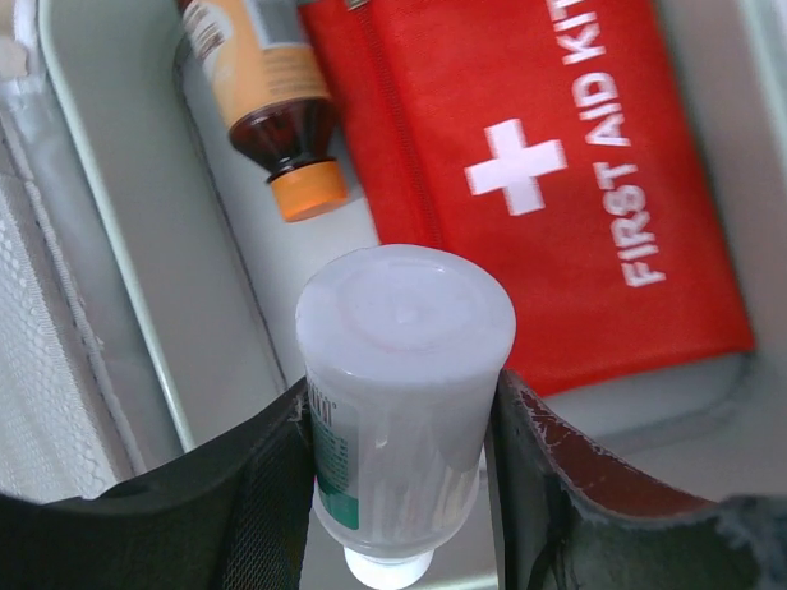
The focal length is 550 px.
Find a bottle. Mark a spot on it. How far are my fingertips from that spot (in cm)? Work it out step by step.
Where the fingertips would meet: at (415, 381), depth ~ 14.8 cm
Bottle: at (242, 18), depth ~ 20.2 cm
Ahead = object depth - fingertip depth = 20.2 - 14.8 = 5.4 cm
Right of the fingertips ~ -6.7 cm
Down from the fingertips ~ -12.5 cm
Straight-line distance = sqrt(ahead**2 + right**2 + down**2) = sqrt(5.4**2 + (-6.7)**2 + (-12.5)**2) = 15.2 cm
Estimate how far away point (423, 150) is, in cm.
22.2
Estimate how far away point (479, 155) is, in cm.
21.7
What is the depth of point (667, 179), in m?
0.205
